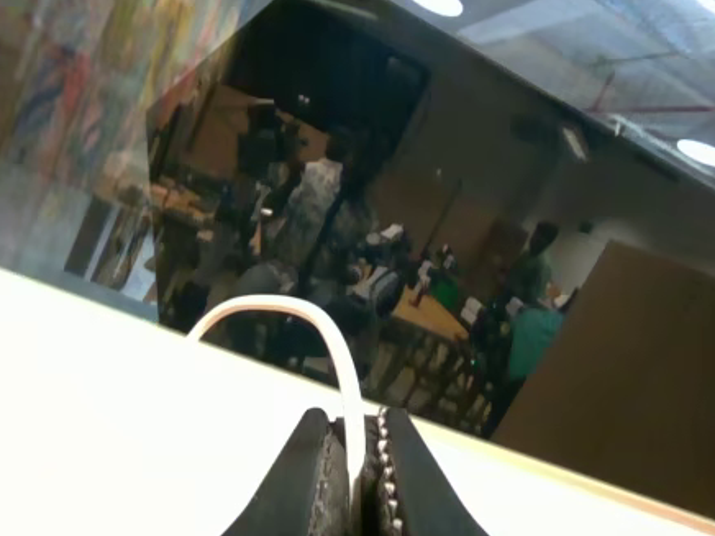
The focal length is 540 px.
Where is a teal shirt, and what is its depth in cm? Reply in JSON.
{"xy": [537, 325], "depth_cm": 73.3}
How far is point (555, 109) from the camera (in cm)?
67.7
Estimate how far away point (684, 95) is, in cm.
265.1
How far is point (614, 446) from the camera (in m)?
0.793
